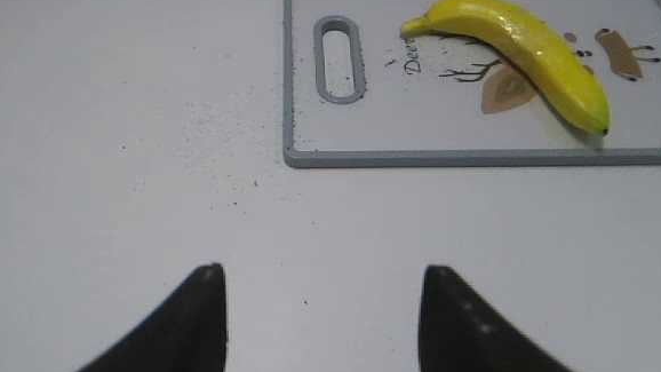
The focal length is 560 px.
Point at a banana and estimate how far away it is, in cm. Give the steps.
Position in the image: (494, 21)
Endpoints: (431, 7), (605, 96)
Apparent size = √((605 − 431)² + (96 − 7)²) = 195 px
True size ≈ 16.3 cm
Distance = focal length × true size ÷ apparent size = 560 × 16.3 ÷ 195 = 46.8 cm
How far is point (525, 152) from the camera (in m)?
0.422
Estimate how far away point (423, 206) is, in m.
0.398
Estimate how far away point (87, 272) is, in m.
0.368
